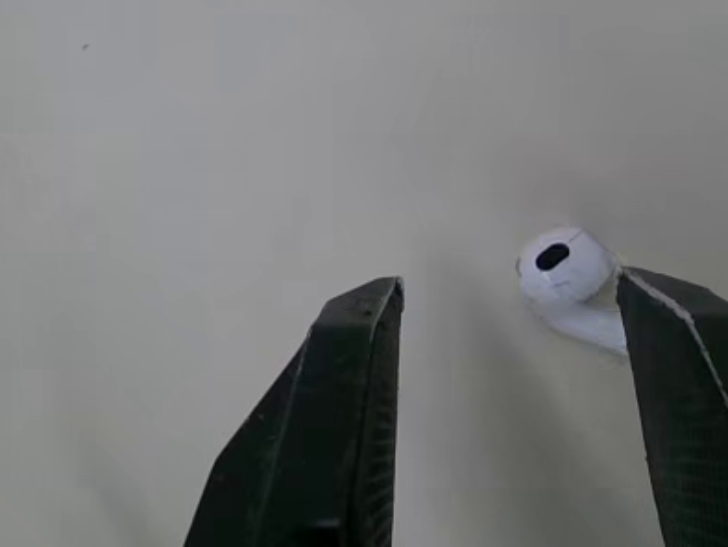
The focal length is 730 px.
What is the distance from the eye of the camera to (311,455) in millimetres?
65

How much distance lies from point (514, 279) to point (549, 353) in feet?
0.05

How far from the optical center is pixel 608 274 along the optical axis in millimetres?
114

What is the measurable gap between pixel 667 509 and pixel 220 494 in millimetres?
50

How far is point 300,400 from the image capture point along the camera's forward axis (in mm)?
71

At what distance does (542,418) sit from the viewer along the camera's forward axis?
0.12 metres

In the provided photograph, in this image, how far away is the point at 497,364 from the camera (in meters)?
0.12

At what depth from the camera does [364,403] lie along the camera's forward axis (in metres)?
0.07

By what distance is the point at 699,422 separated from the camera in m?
0.07

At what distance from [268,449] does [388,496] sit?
0.068ft

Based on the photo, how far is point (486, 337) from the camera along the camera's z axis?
0.401 ft

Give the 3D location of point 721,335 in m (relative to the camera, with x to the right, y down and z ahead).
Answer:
(0.036, 0.006, 0.069)

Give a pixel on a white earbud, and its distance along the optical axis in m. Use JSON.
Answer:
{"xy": [566, 274], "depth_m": 0.114}

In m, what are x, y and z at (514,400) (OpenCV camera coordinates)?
(0.025, 0.021, 0.118)
